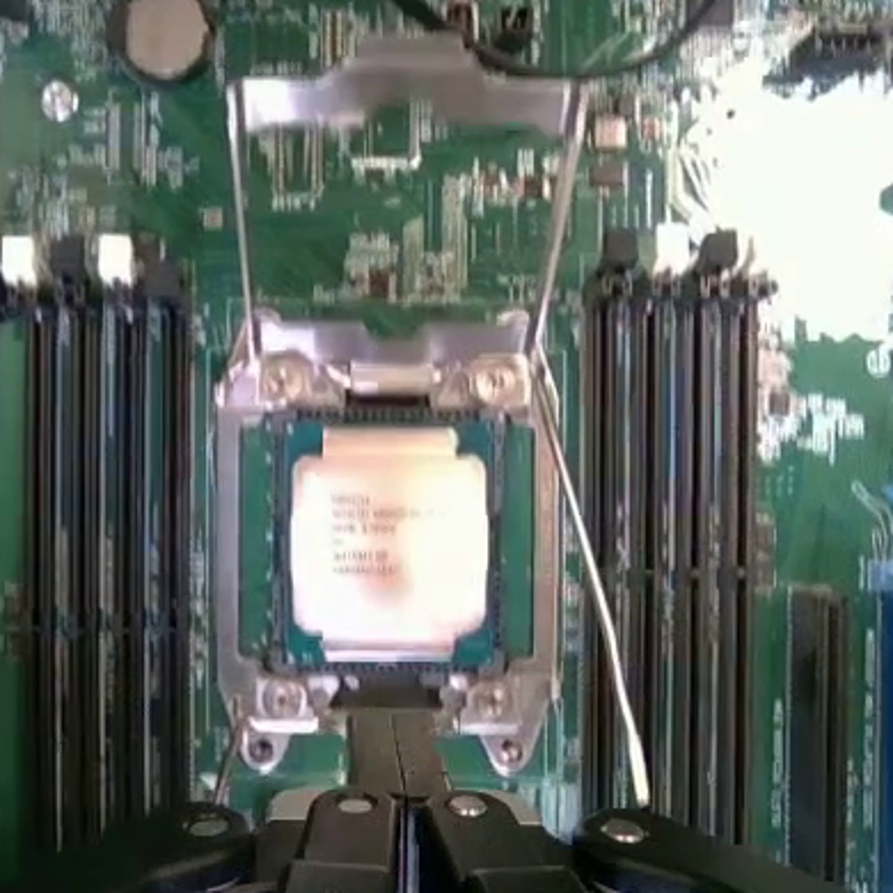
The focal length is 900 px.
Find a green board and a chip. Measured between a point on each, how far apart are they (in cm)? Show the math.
Green board: pixel (807, 504), depth ≈ 20.2 cm
Chip: pixel (388, 552), depth ≈ 19.4 cm
Offset in the image plane ≈ 9.6 cm
Depth offset = 20.2 − 19.4 = 0.8 cm
Straight-line distance = √(offset in the image plane² + depth offset²) = √(9.6² + 0.8²) = 9.6 cm
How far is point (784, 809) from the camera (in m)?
0.202
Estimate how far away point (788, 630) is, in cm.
20.2
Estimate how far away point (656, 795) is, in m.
0.201
